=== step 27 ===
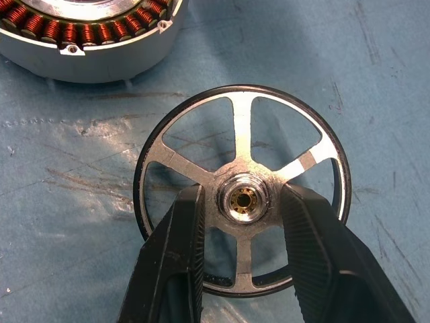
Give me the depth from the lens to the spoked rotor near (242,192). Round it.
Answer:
Around 10 centimeters
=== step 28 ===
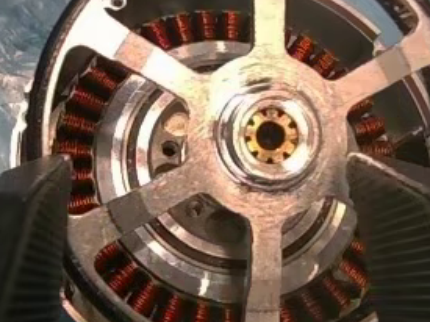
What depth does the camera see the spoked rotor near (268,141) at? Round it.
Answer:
Around 13 centimeters
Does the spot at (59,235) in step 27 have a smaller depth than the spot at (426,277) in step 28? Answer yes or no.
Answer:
No
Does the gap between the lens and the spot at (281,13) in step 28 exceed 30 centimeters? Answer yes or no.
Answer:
No
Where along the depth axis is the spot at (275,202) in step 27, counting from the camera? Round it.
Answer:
Around 10 centimeters
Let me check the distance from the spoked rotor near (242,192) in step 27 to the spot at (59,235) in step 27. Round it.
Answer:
Around 8 centimeters
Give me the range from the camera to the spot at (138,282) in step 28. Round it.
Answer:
Around 13 centimeters
